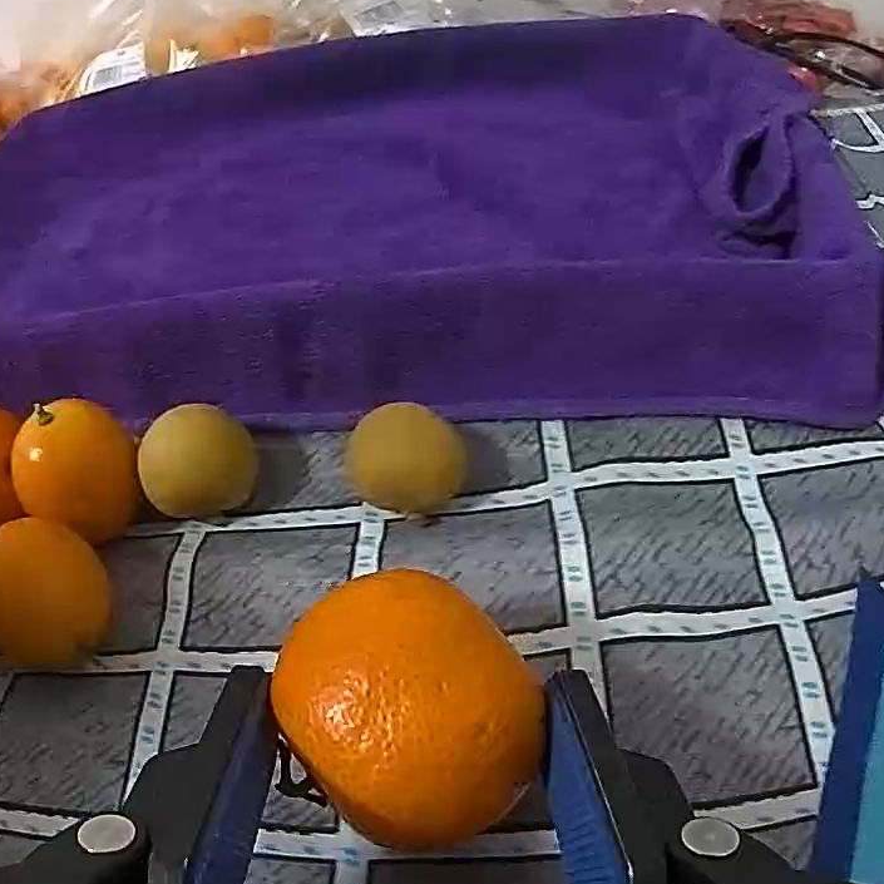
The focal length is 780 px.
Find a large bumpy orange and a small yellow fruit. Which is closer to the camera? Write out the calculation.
Large bumpy orange: pixel (404, 700), depth ~ 9.3 cm
Small yellow fruit: pixel (194, 457), depth ~ 16.5 cm
Compare the depths: 9.3 < 16.5
Closer: large bumpy orange
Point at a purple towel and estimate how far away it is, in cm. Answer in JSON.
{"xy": [598, 213], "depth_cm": 23.0}
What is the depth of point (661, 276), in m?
0.16
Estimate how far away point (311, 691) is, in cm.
9.7
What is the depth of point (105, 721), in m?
0.14
